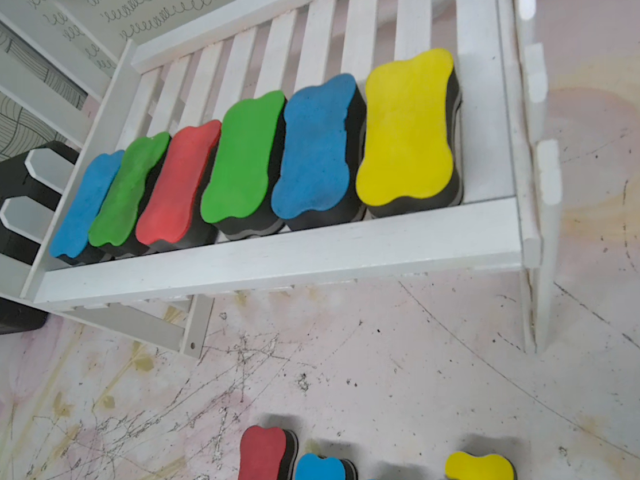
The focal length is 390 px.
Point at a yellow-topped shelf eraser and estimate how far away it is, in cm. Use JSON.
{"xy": [408, 178], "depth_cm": 14.5}
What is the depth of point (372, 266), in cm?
14.8
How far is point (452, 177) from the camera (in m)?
0.139
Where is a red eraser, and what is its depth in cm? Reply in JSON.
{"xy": [266, 449], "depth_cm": 27.4}
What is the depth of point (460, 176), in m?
0.159
